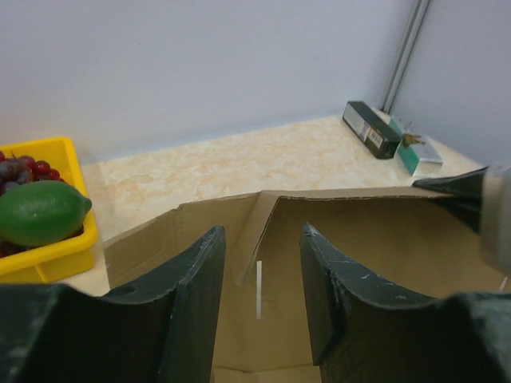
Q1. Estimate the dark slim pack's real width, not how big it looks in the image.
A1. 2.3 inches.

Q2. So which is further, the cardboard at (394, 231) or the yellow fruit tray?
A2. The yellow fruit tray.

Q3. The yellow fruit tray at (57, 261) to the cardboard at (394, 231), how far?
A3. 13.6 inches.

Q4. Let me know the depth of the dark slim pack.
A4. 24.6 inches.

